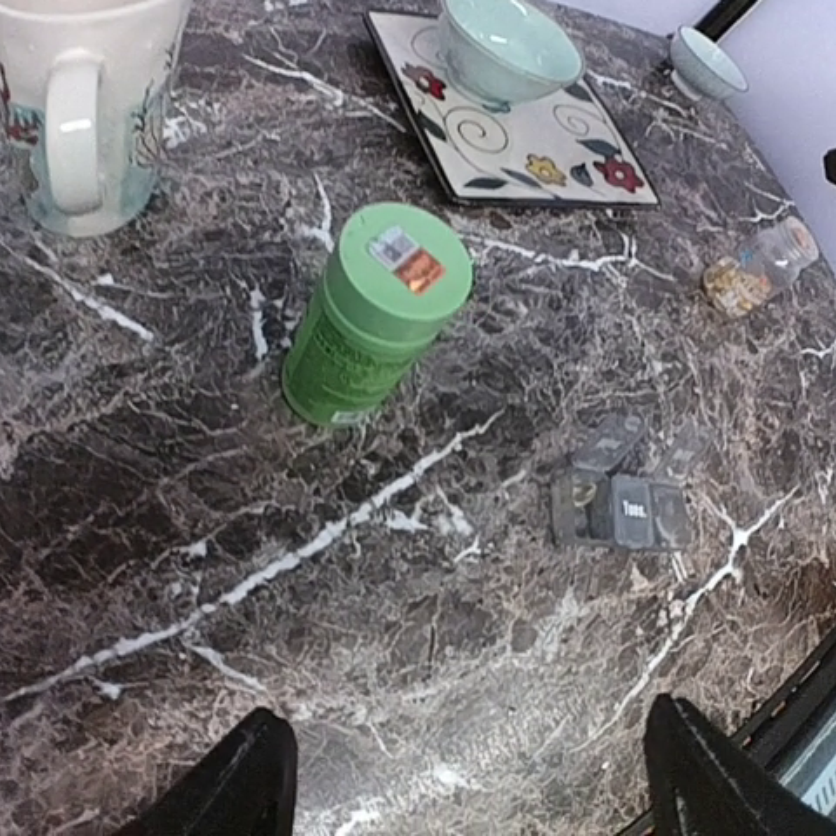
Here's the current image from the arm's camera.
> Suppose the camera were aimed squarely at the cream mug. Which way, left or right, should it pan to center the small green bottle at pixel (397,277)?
Right.
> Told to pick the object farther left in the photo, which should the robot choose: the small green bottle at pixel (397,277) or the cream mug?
The cream mug.
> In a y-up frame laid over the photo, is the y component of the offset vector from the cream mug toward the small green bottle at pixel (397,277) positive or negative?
Negative.
